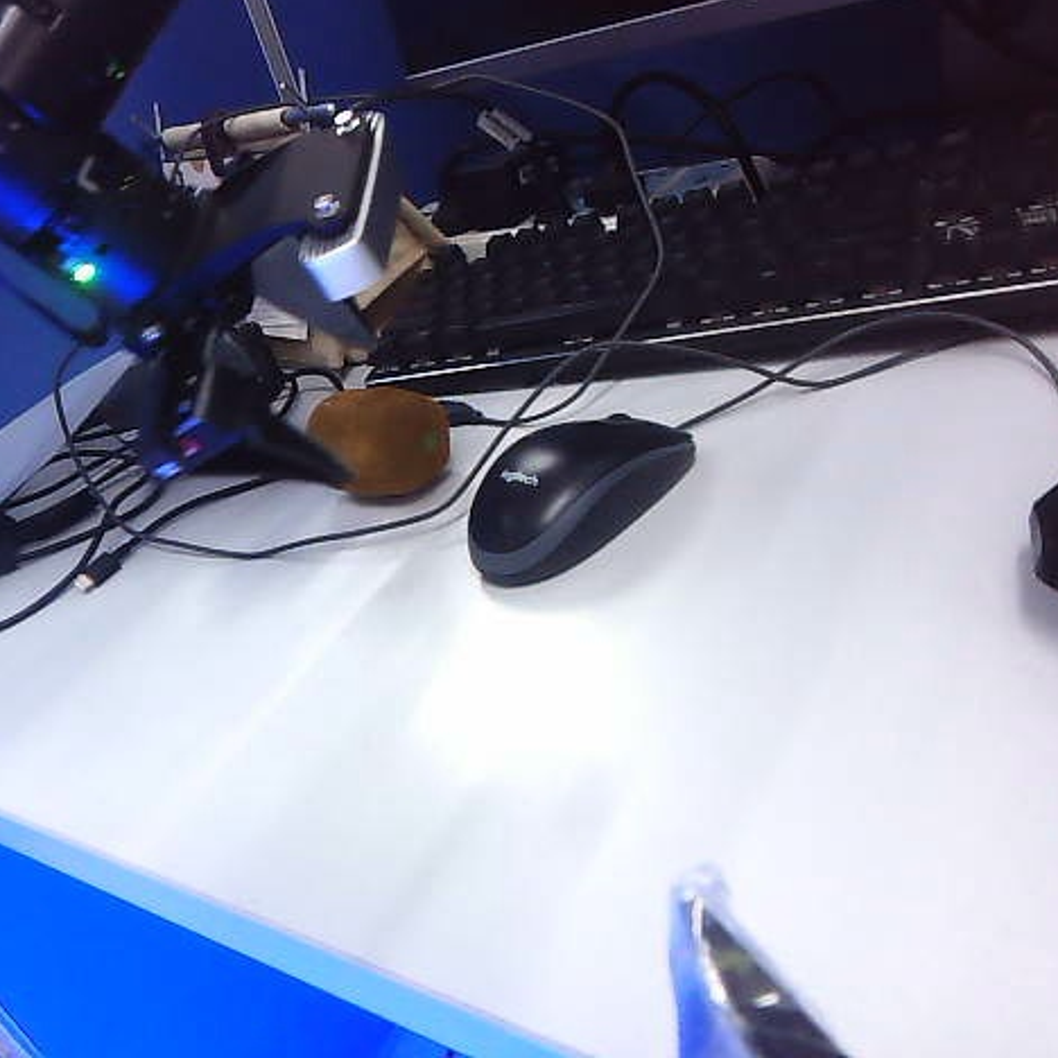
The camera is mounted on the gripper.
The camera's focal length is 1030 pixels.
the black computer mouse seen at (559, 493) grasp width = 5.4 cm
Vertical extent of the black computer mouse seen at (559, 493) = 3.5 cm
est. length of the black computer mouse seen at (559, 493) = 9.6 cm
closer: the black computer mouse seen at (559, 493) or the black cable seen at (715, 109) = the black computer mouse
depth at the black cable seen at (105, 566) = 52.4 cm
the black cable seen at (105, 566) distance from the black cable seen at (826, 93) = 50.0 cm
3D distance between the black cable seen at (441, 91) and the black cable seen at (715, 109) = 16.1 cm
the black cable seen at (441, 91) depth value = 61.3 cm
